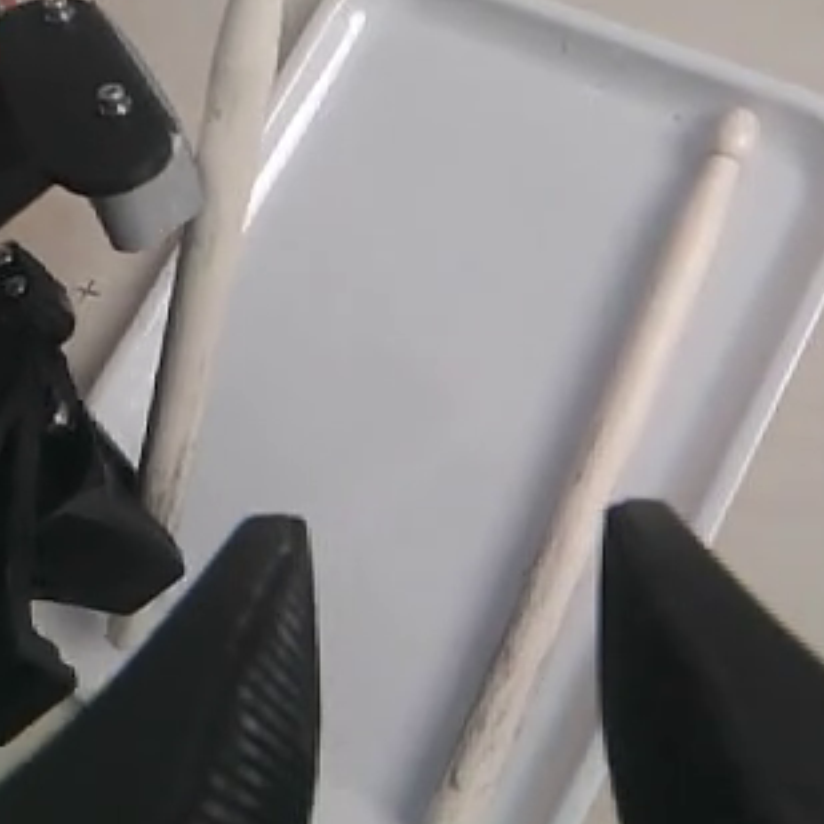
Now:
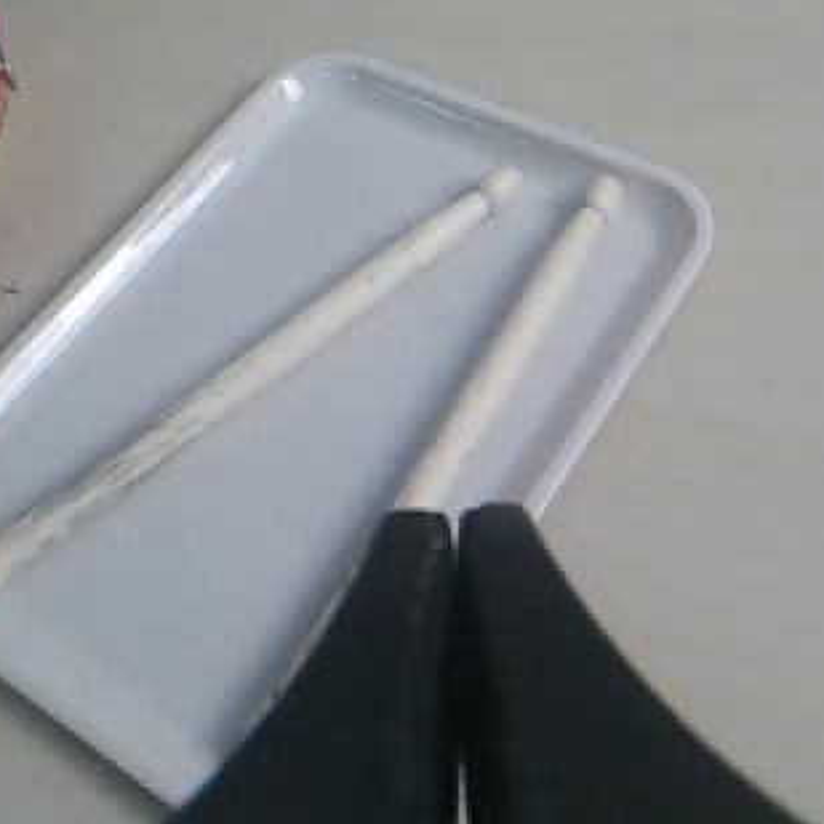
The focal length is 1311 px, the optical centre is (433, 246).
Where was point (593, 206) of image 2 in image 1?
[727, 154]
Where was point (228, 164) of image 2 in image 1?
[295, 119]
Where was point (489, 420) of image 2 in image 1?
[636, 430]
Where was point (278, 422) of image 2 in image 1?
[405, 447]
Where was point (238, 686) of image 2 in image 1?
[413, 761]
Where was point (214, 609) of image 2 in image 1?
[374, 673]
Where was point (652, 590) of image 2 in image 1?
out of view
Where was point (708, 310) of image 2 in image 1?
out of view
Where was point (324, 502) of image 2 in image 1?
[469, 542]
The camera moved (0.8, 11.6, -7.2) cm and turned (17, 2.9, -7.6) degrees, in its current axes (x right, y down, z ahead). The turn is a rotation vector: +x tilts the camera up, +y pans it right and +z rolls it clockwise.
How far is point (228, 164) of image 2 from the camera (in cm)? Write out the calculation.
In image 1: (295, 119)
Lens distortion: small
With the camera's turn undone = (295, 119) rotated by (-17, -2.9, 7.6) degrees = (217, 489)
Shift in y = 489 - 164 = 325 px
Pixels from centre = 489 - 246 = 243 px
Depth = (focal length * move down - pixels from centre * move ahead) / shift = (1311 * 11.6 - 243 * (-7.2)) / 325 = (15207.6 - (-1749.6)) / 325 = 16957.2 / 325 = 52.2 cm
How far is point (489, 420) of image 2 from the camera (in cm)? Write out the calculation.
In image 1: (636, 430)
Lens distortion: small
With the camera's turn undone = (636, 430) rotated by (-17, -2.9, 7.6) degrees = (528, 877)
Shift in y = 877 - 420 = 457 px
Pixels from centre = 877 - 246 = 631 px
Depth = (focal length * move down - pixels from centre * move ahead) / shift = (1311 * 11.6 - 631 * (-7.2)) / 457 = (15207.6 - (-4543.2)) / 457 = 19750.8 / 457 = 43.2 cm
